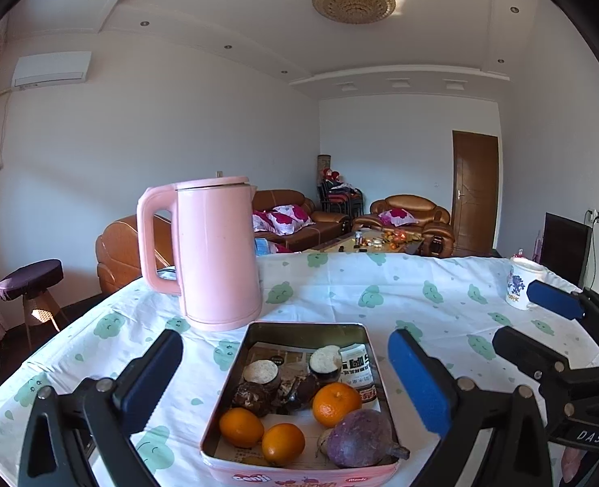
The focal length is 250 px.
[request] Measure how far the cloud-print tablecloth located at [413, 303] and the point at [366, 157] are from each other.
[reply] About 438.0 centimeters.
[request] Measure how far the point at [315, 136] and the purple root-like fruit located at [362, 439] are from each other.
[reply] About 499.4 centimeters.
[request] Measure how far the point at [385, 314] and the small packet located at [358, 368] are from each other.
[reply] About 16.0 centimeters.
